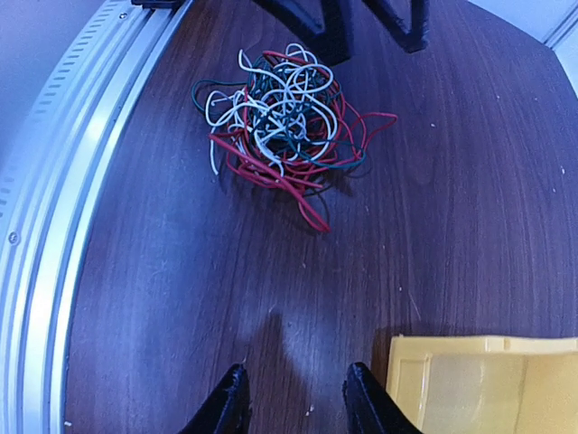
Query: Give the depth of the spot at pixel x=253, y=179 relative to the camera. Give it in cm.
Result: 23 centimeters
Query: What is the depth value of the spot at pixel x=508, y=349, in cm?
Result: 14 centimeters
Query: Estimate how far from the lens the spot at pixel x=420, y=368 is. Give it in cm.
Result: 16 centimeters
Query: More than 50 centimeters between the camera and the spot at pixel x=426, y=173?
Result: nope
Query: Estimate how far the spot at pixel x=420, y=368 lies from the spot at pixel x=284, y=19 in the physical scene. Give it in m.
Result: 0.21 meters
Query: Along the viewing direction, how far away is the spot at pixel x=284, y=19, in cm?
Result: 12 centimeters
